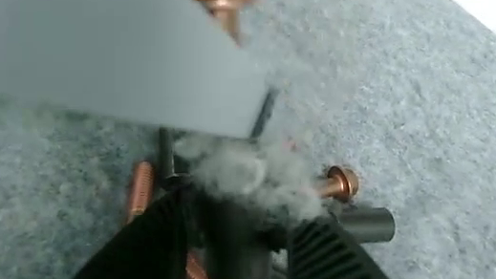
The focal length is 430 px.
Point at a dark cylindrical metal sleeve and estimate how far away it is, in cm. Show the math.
Pixel: (369, 225)
Edges: (366, 208), (366, 242)
Size in pixels = 242 - 208 = 34 px
Actual size: about 1.6 cm
Depth = focal length * actual size / size in pixels = 430 * 1.6 / 34 = 20.2 cm
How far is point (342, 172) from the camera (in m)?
0.23
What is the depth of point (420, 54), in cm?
35.7
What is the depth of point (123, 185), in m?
0.20
